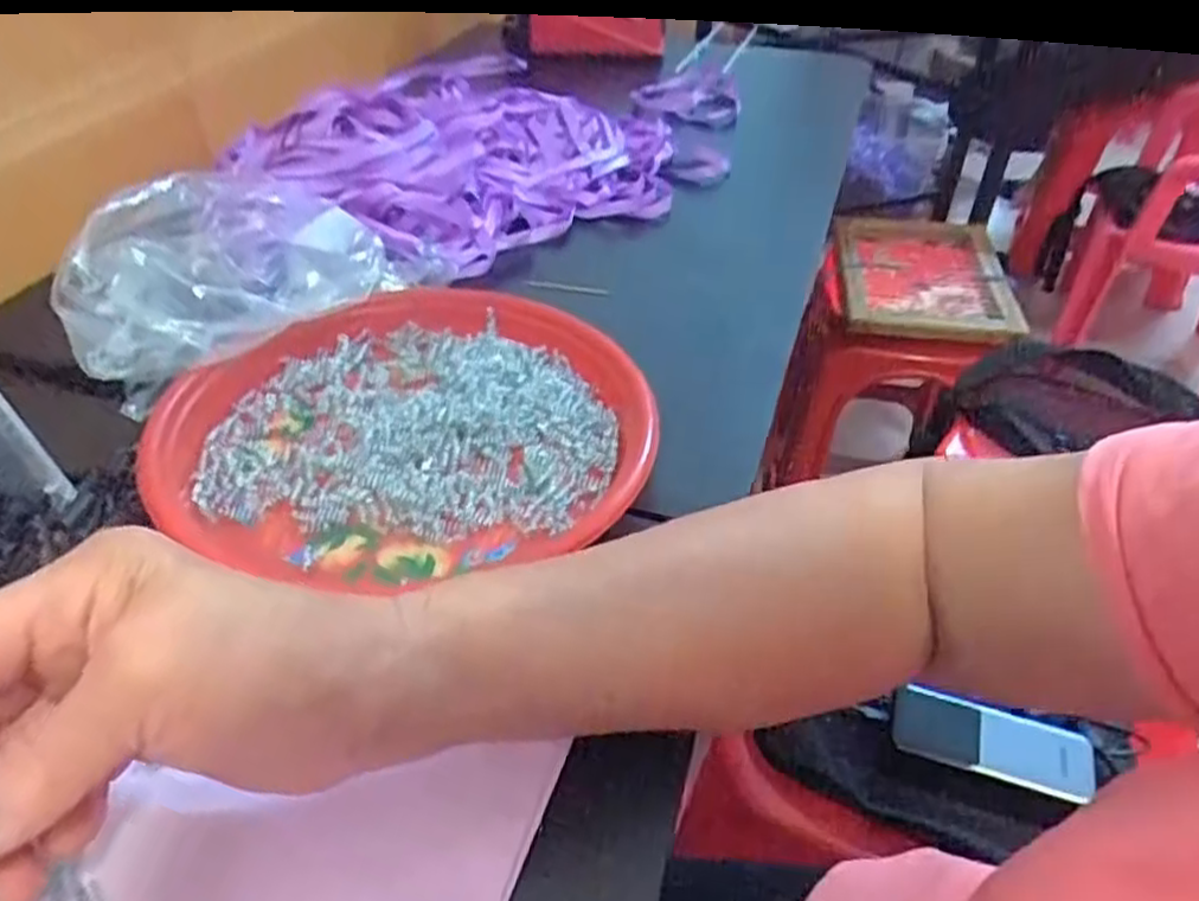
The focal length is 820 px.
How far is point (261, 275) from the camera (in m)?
0.427
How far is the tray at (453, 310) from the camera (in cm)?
42.0
